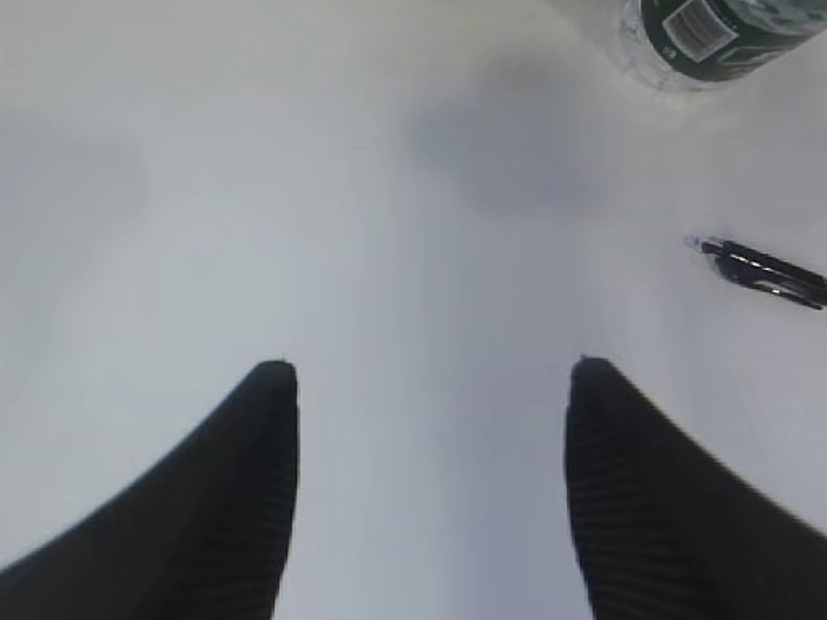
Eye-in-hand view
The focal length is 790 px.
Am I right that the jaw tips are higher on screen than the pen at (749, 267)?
no
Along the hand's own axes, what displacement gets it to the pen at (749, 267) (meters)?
0.136 m to the right / 0.071 m down / 0.205 m forward
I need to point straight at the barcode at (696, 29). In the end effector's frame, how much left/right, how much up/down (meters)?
0.098 m to the right / 0.029 m up
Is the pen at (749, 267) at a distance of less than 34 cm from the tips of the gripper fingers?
yes
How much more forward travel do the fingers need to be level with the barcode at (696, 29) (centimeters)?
about 19.6 cm
